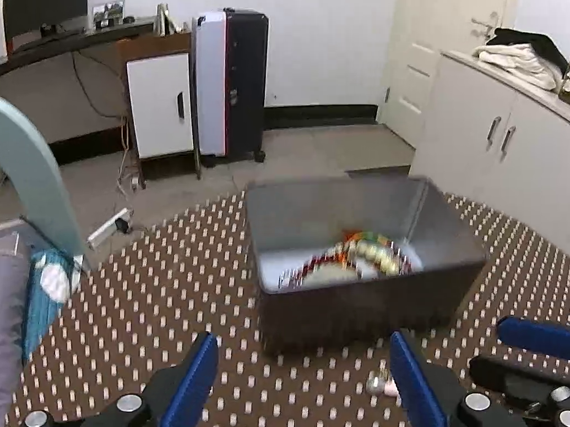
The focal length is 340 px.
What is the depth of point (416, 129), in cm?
198.6
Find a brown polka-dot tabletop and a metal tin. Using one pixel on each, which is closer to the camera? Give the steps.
Brown polka-dot tabletop: at (191, 296), depth ≈ 22.9 cm
Metal tin: at (358, 290), depth ≈ 17.2 cm
Depths: 17.2 < 22.9
Answer: metal tin
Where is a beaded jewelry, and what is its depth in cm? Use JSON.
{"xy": [350, 263], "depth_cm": 25.2}
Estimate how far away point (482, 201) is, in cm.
108.0
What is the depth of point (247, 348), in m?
0.205
